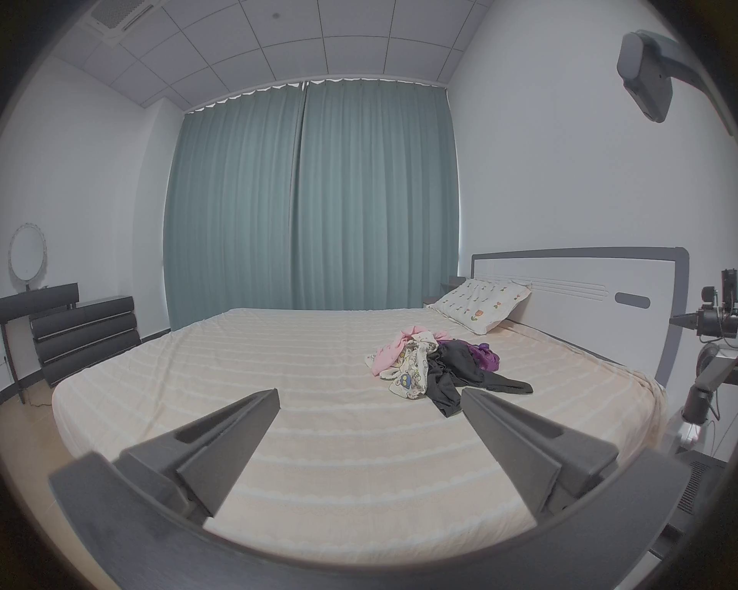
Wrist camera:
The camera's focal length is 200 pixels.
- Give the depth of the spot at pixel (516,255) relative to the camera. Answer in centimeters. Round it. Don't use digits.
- One hundred five centimetres
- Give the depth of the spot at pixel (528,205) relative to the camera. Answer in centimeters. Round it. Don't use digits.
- Ninety-two centimetres
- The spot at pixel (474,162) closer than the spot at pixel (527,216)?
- No
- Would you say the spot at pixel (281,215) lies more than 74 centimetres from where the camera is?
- Yes
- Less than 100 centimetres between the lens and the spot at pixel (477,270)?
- No
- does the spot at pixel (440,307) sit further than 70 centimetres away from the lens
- Yes
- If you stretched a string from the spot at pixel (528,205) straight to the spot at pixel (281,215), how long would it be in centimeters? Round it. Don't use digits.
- One hundred ninety-eight centimetres
